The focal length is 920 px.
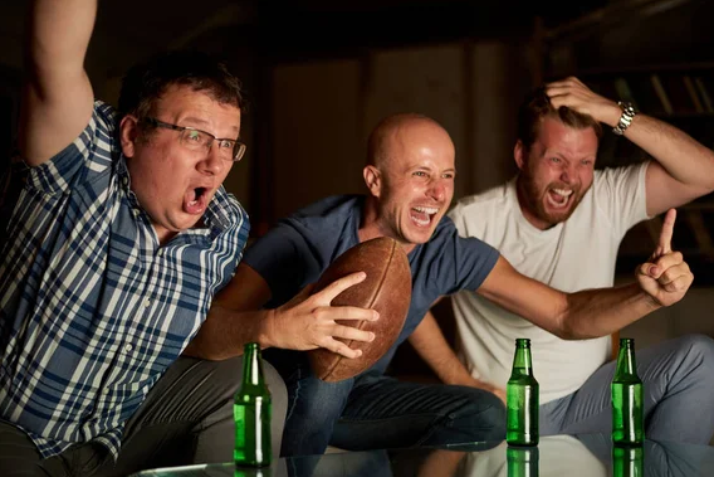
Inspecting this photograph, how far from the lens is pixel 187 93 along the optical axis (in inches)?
75.1

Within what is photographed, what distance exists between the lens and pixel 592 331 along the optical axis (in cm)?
227

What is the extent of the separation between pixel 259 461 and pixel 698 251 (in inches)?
163

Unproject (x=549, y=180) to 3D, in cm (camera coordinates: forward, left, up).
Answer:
(271, -57, 17)

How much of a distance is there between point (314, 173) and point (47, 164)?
15.2 feet

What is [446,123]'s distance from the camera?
606 centimetres

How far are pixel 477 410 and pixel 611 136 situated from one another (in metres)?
3.19

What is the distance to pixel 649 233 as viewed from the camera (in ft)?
17.0

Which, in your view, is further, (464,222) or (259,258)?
(464,222)

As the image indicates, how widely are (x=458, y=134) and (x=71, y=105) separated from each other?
465 centimetres

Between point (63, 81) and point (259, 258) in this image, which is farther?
point (259, 258)

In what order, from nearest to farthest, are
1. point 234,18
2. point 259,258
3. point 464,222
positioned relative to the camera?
point 259,258
point 464,222
point 234,18

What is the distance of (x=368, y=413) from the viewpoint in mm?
2340

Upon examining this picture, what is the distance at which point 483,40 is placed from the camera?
19.8 feet

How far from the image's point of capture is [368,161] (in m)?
2.49

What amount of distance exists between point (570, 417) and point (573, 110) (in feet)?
2.96

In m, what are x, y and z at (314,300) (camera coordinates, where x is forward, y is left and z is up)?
(1.74, 0.08, -0.12)

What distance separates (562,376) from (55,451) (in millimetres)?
1405

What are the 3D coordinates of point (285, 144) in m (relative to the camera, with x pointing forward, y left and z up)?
(6.34, 0.49, 0.65)

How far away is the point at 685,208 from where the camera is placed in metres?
5.08

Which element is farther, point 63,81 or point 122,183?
point 122,183

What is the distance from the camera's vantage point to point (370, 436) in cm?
232

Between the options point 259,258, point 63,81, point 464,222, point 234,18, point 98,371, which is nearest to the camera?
point 63,81
